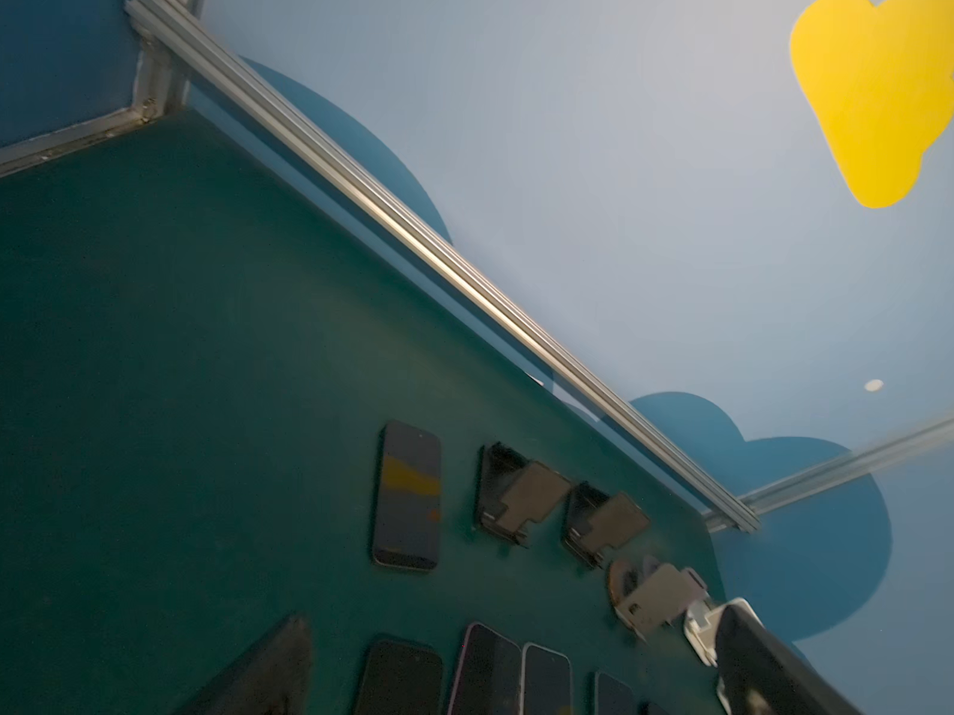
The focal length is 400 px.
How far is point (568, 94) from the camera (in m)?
0.449
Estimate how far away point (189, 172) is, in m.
0.422
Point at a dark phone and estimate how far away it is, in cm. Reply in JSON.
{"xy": [484, 693], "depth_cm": 36.4}
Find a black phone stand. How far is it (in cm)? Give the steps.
Position in the image: (524, 488)
Edge pixels: (494, 535), (531, 460)
Apparent span = √((531 - 494)² + (535 - 460)²) = 84 px
Physical span ≈ 9.7 cm
Distance = focal length · physical span / apparent span = 400 · 9.7 / 84 = 46.2 cm
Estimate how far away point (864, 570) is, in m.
0.691
